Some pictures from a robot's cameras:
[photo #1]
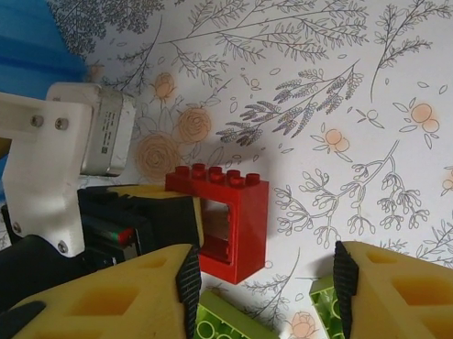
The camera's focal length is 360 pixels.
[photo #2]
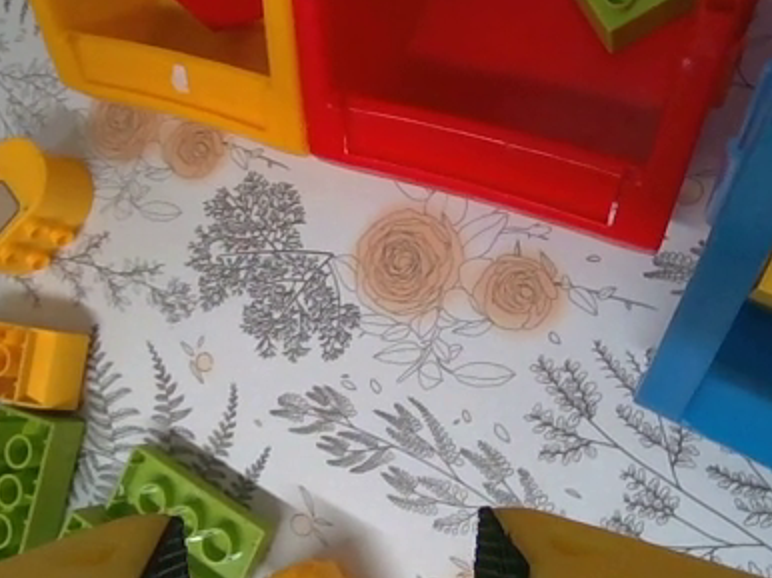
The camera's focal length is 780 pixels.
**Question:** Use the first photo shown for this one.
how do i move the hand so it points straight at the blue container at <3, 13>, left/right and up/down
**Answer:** left: 18.3 centimeters, up: 3.6 centimeters

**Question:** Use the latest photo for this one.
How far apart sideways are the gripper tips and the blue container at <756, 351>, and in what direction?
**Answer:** right: 13.4 centimeters

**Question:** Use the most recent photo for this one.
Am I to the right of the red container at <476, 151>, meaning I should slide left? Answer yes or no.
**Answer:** no

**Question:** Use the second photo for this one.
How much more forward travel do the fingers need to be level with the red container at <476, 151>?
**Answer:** 16.3 centimeters

